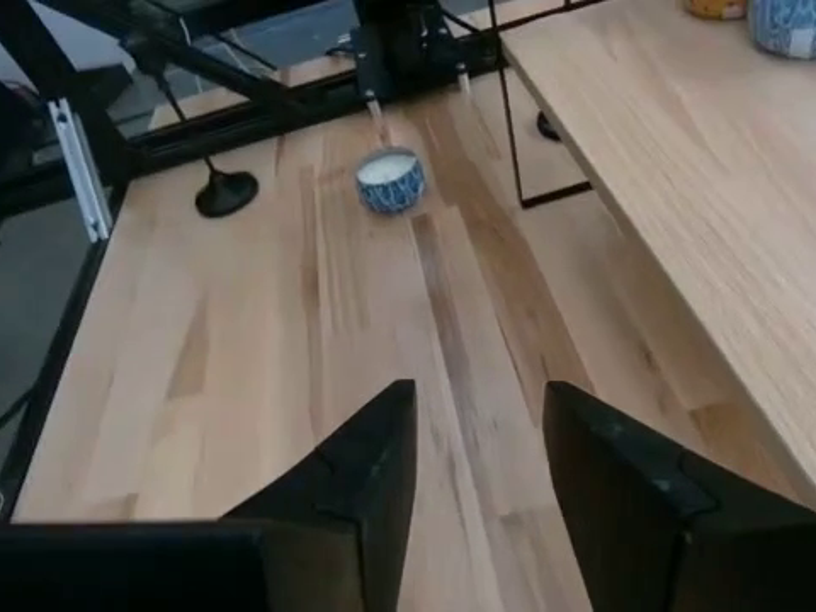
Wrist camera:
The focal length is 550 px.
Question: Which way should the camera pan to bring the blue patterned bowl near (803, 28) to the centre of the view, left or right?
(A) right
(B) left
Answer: A

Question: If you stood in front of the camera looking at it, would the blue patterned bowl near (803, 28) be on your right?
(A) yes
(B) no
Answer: B

